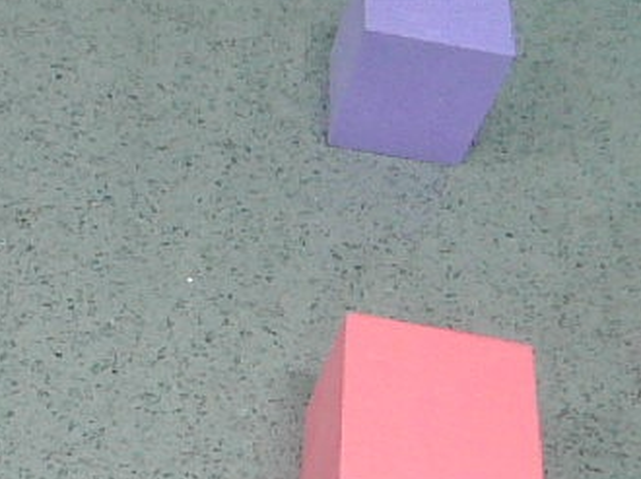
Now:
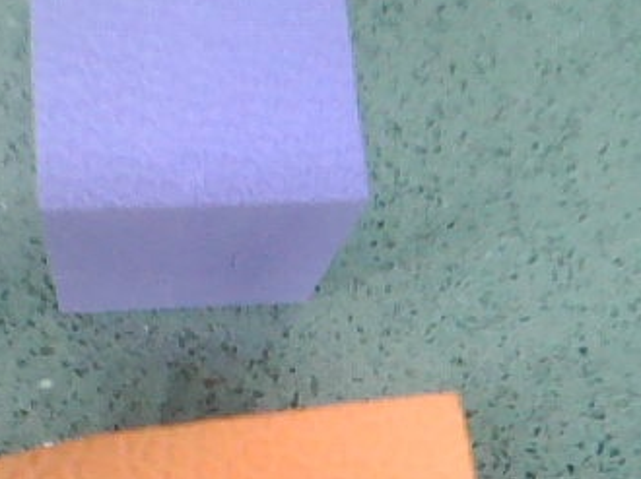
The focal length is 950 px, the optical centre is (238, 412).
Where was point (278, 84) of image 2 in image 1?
[475, 9]
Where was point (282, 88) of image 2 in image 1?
[476, 11]
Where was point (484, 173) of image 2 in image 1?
[557, 133]
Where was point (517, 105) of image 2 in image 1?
[576, 109]
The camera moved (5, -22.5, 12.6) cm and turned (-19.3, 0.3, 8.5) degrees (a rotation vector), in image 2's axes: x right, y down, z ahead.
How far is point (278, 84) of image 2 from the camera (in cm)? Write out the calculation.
Match in image 1: (475, 9)
Lens distortion: small
Corrected for the turn = (475, 9) rotated by (19.3, -0.3, -8.5) degrees = (423, -493)
Disparity in y = -493 − 84 = -577 px
Pixels from centre = -493 − 412 = -905 px
Depth = (focal length × move down − pixels from centre × move ahead) / disparity = (950 × (-22.5) − (-905) × 12.6) / (-577) = (-21375 − (-11403)) / (-577) = -9972 / (-577) = 17.3 cm
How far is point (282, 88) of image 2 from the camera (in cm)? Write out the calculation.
Match in image 1: (476, 11)
Lens distortion: small
Corrected for the turn = (476, 11) rotated by (19.3, -0.3, -8.5) degrees = (425, -490)
Disparity in y = -490 − 88 = -578 px
Pixels from centre = -490 − 412 = -902 px
Depth = (focal length × move down − pixels from centre × move ahead) / disparity = (950 × (-22.5) − (-902) × 12.6) / (-578) = (-21375 − (-11365.2)) / (-578) = -10009.8 / (-578) = 17.3 cm
